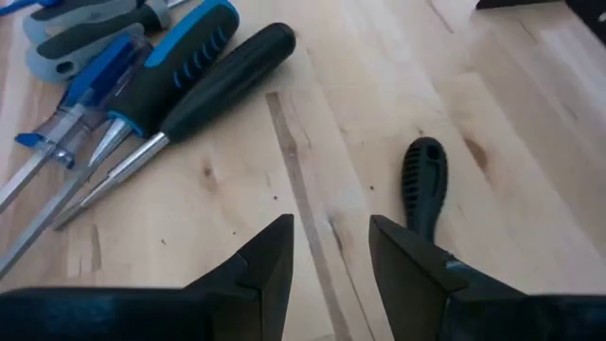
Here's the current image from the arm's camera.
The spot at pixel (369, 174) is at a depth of 20.5 cm.
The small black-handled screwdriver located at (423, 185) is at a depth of 18.1 cm.
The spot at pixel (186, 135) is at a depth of 20.0 cm.
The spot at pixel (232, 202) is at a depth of 19.1 cm.
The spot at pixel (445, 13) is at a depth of 28.1 cm.
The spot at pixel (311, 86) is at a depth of 23.4 cm.
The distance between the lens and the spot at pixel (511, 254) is 18.8 cm.
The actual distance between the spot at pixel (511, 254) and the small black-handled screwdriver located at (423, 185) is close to 7.2 cm.
